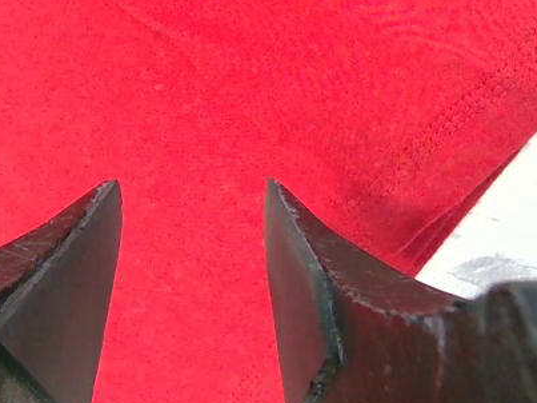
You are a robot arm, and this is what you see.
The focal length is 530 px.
The distance from the fingertips to the red cloth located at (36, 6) is 5.2 in.
